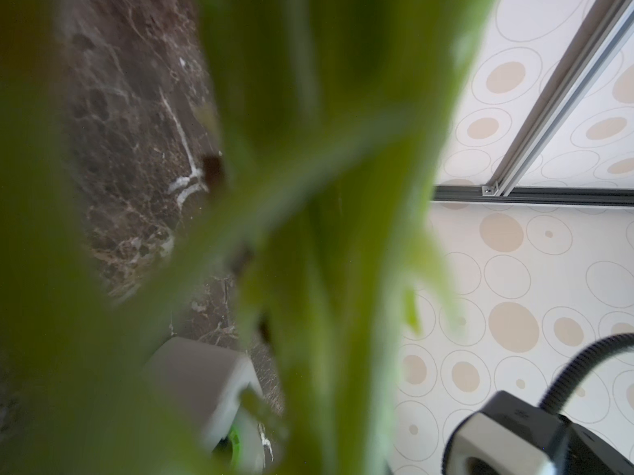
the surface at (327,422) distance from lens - 6cm
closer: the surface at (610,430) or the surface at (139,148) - the surface at (139,148)
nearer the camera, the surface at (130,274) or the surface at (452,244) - the surface at (130,274)
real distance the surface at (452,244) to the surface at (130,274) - 73cm
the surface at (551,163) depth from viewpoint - 61cm
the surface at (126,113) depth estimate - 13cm
